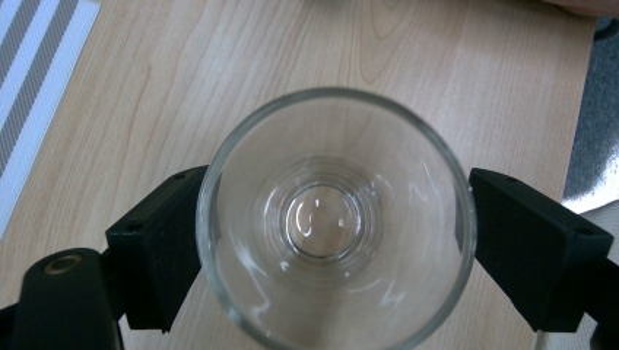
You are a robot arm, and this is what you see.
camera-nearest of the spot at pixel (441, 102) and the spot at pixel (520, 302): spot at pixel (520, 302)
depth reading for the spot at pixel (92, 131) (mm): 186
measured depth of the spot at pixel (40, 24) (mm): 195
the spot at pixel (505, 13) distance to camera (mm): 196
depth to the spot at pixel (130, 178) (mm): 183
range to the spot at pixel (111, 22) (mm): 196
